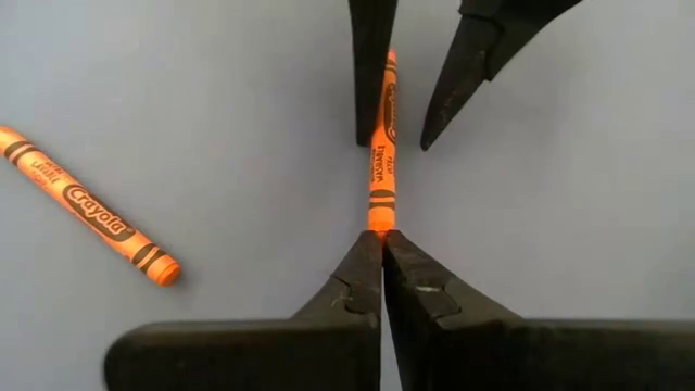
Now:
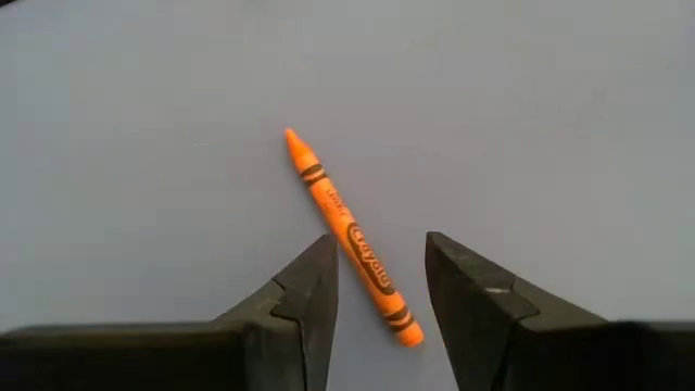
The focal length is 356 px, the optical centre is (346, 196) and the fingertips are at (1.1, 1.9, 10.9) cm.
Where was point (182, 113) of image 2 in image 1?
out of view
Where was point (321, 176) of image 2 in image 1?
[25, 151]
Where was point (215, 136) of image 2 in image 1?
out of view
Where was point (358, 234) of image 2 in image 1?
[79, 193]
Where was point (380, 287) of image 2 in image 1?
[111, 235]
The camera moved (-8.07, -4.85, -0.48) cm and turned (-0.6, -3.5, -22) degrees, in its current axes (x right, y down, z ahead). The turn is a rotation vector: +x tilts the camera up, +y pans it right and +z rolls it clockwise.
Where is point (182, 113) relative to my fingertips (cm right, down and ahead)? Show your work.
Match in image 1: out of view, so can't triangulate
Depth by eye ≈ 13.5 cm
Right of the camera = (x - centre x) · depth / focal length = (182 - 346) · 13.5 / 356 = -6.2 cm
Down from the camera = (y - centre y) · depth / focal length = (113 - 196) · 13.5 / 356 = -3.1 cm
Offset = (right, down, depth) - fingertips = (-6.2, -3.1, 13.5) - (1.1, 1.9, 10.9) = (-7.3, -5.0, 2.6) cm
If I closed now, would that point be between the fingertips? no
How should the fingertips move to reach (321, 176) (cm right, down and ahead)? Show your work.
Match in image 1: (25, 151)
Lens distortion: small
With the camera's turn undone = (25, 151) rotated by (0.6, 3.5, 22) degrees = (99, 42)
Disparity in x = 99 - 321 = -222 px
Pixels from centre = 99 - 346 = -247 px
Depth = (focal length · move right - pixels from centre · move ahead) / disparity = (356 · (-8.07) - (-247) · (-0.48)) / (-222) = (-2872.92 - 118.56) / (-222) = -2991.48 / (-222) = 13.5 cm
Right of the camera = (x - centre x) · depth / focal length = (321 - 346) · 13.5 / 356 = -0.9 cm
Down from the camera = (y - centre y) · depth / focal length = (176 - 196) · 13.5 / 356 = -0.8 cm
Offset = (right, down, depth) - fingertips = (-0.9, -0.8, 13.5) - (1.1, 1.9, 10.9) = (-2.0, -2.7, 2.6) cm
If I closed now, would that point be between the fingertips? no
